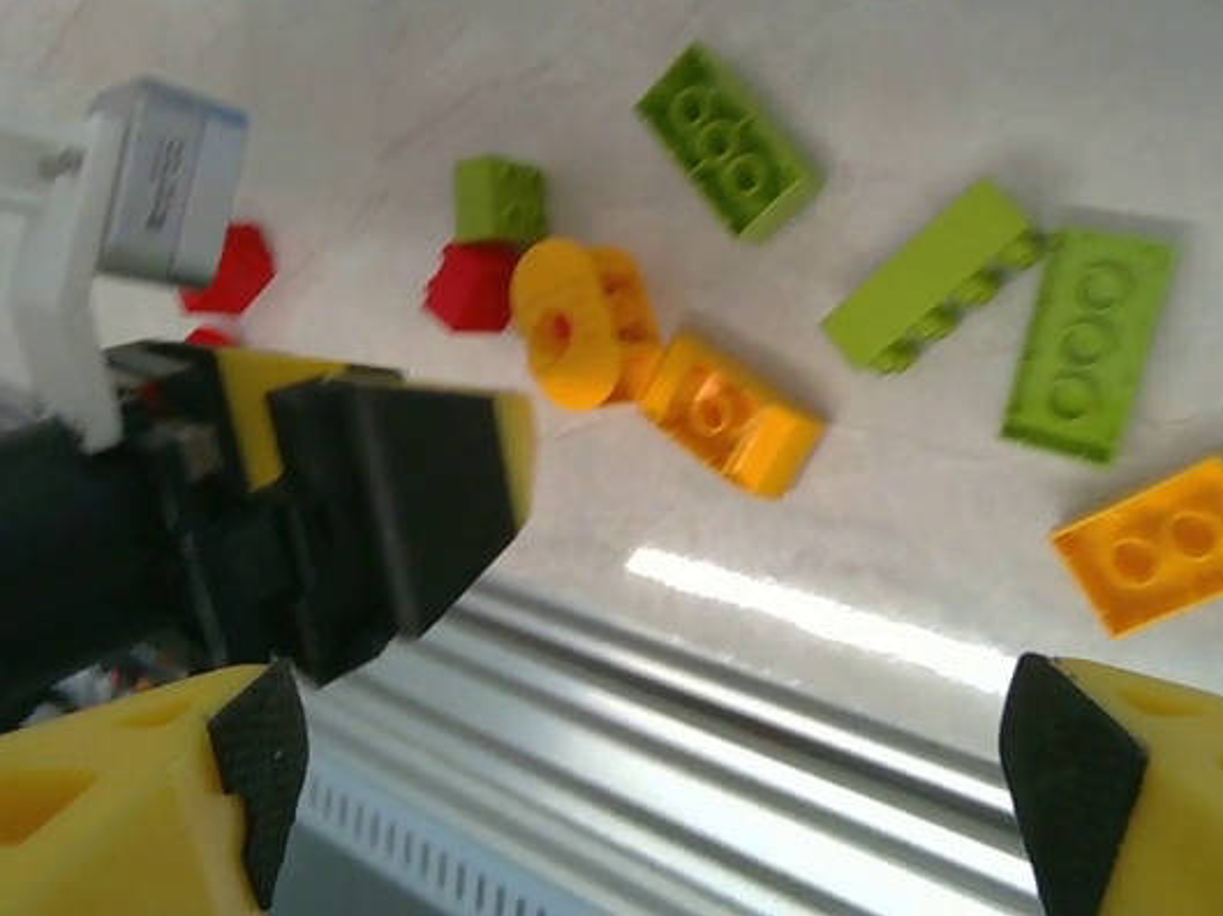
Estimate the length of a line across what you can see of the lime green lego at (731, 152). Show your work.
Actual span: about 6.6 cm
Endpoints: (665, 74), (787, 219)
Span in pixels = sqrt((787 - 665)^2 + (219 - 74)^2) = 189 px
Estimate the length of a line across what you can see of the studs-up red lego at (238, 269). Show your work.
Actual span: about 4.9 cm
Endpoints: (206, 312), (265, 235)
Span in pixels = sqrt((265 - 206)^2 + (312 - 235)^2) = 97 px
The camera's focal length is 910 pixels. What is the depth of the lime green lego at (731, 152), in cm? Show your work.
Distance = focal length * actual span / span in pixels = 910 * 6.6 / 189 = 31.8 cm
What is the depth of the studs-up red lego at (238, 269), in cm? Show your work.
Distance = focal length * actual span / span in pixels = 910 * 4.9 / 97 = 46.0 cm
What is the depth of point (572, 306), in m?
0.32
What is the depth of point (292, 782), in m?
0.09
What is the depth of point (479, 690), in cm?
39.4
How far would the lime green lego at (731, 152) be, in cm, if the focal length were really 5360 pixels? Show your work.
Distance = focal length * actual span / span in pixels = 5360 * 6.6 / 189 = 187.2 cm
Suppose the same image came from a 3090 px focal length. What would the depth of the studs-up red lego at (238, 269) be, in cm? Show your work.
Distance = focal length * actual span / span in pixels = 3090 * 4.9 / 97 = 156.1 cm
